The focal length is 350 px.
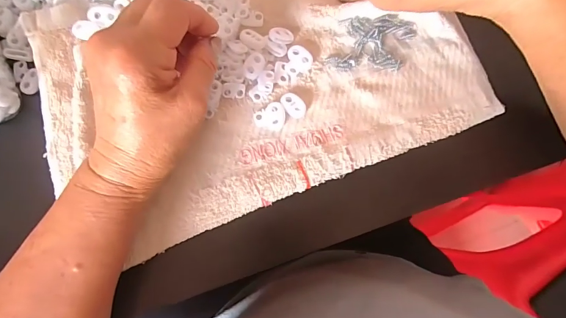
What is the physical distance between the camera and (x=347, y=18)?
0.292 metres

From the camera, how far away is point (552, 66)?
0.222 metres

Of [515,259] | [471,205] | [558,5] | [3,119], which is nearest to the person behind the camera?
[558,5]

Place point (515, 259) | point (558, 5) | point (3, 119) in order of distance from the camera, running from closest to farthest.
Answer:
point (558, 5), point (3, 119), point (515, 259)

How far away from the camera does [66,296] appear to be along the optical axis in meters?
0.195

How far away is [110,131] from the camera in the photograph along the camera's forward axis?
19.5cm

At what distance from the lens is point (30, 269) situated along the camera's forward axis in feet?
0.649

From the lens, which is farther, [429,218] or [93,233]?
[429,218]

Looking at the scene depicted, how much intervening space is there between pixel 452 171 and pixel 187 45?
0.852 feet

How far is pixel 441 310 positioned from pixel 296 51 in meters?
0.219

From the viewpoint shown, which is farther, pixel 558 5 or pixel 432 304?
pixel 432 304

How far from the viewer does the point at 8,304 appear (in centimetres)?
19.2

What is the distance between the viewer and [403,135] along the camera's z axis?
27.6cm

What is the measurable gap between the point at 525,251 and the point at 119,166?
654 mm

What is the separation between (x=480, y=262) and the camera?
62.7 cm

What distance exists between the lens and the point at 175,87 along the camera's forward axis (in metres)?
0.196

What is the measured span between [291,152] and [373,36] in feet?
0.395

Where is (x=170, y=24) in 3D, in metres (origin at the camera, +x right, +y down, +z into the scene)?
(-0.062, -0.074, 0.185)

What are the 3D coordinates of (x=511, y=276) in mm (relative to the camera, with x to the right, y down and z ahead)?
(353, 182, 576)

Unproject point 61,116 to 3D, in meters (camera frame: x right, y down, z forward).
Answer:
(-0.177, -0.034, 0.266)

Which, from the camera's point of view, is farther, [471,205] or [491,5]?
[471,205]

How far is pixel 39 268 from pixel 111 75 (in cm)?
12.3

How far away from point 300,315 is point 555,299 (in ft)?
1.490
